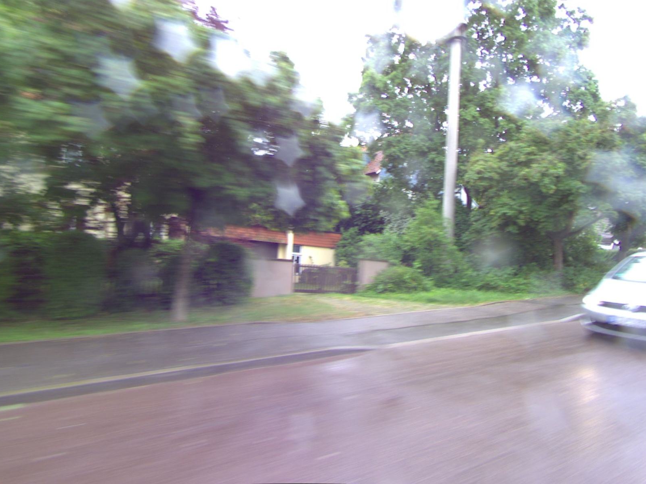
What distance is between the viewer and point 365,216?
86.7ft

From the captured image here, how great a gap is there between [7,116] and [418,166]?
1675 cm

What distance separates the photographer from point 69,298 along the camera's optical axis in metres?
7.74

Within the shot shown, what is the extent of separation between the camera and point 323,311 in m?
8.41

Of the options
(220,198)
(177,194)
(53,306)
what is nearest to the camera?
(177,194)

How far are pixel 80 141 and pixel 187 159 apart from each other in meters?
1.45

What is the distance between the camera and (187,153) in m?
5.86

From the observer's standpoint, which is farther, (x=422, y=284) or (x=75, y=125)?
(x=422, y=284)

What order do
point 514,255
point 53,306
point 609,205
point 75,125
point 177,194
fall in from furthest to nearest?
point 514,255 > point 609,205 > point 53,306 > point 177,194 > point 75,125

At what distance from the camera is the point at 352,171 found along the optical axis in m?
7.59

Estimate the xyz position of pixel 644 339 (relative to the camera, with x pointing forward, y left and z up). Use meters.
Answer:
(6.78, -5.26, -1.54)

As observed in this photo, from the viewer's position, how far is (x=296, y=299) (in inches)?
403

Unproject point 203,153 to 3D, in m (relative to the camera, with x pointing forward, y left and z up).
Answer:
(6.57, 2.00, 1.43)

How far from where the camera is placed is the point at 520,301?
35.3 feet

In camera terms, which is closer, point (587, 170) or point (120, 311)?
point (120, 311)

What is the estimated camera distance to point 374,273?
14024 mm

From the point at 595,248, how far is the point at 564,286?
793 centimetres

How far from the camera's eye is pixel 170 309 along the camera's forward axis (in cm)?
852

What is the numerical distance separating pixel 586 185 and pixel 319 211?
841cm

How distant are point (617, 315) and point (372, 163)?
2724cm

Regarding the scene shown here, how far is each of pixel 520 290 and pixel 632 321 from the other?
560 centimetres

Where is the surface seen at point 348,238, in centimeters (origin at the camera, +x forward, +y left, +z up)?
(2416, -152, 20)

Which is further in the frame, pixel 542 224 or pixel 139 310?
pixel 542 224
